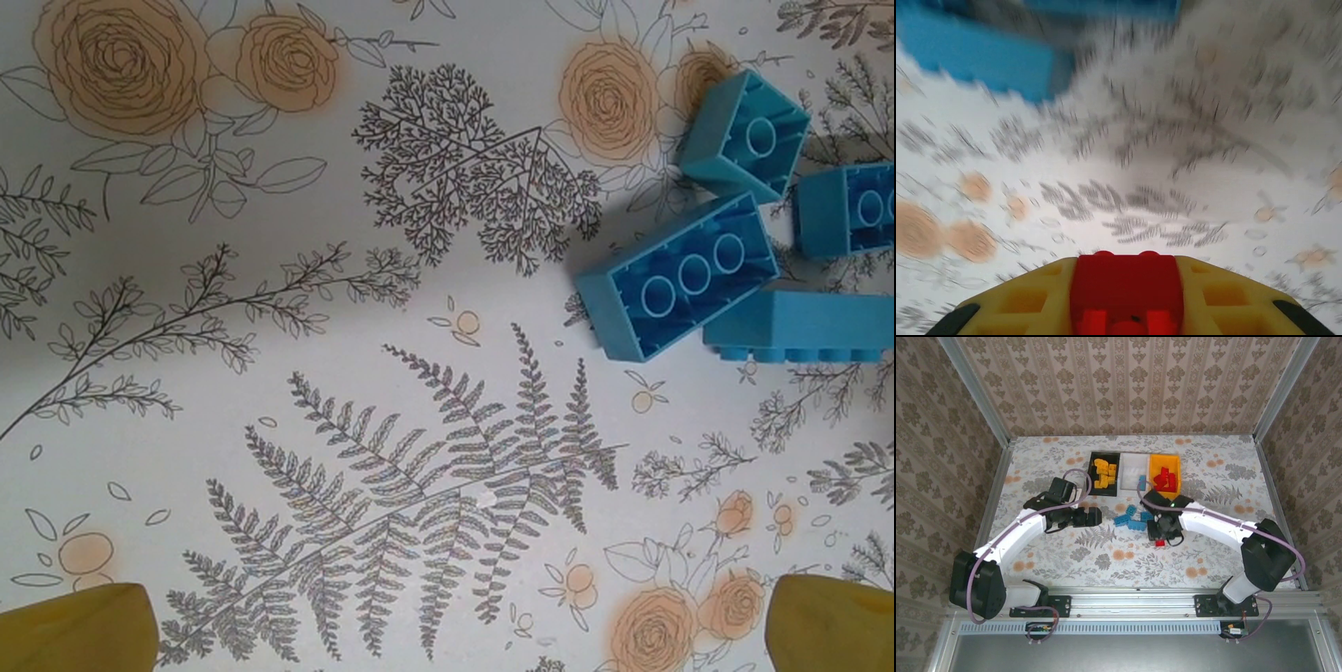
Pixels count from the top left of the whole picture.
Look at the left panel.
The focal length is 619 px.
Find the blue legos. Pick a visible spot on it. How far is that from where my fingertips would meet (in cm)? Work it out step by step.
Where the fingertips would meet: at (460, 607), depth ≈ 9.4 cm
Blue legos: at (679, 282), depth ≈ 19.7 cm
Forward = object depth - fingertip depth = 19.7 - 9.4 = 10.3 cm
Right of the fingertips ≈ 7.2 cm
Down from the fingertips ≈ -6.6 cm
Distance = √(forward² + right² + down²) = √(10.3² + 7.2² + (-6.6)²) = 14.2 cm
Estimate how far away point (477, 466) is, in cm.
20.2
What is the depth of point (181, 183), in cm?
16.4
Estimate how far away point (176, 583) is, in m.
0.172
